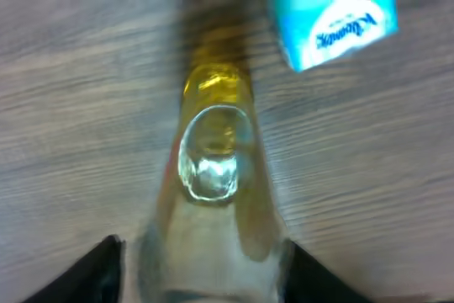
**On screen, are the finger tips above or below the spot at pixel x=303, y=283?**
In the camera image, the finger tips are above the spot at pixel x=303, y=283.

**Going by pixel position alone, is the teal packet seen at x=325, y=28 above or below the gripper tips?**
In the photo, the teal packet seen at x=325, y=28 is above the gripper tips.

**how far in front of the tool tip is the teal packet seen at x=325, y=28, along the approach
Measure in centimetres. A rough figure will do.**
7 cm along the approach axis.

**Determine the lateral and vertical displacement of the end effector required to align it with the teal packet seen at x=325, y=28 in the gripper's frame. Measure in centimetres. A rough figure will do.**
Shift 6 cm to the right and 7 cm up.

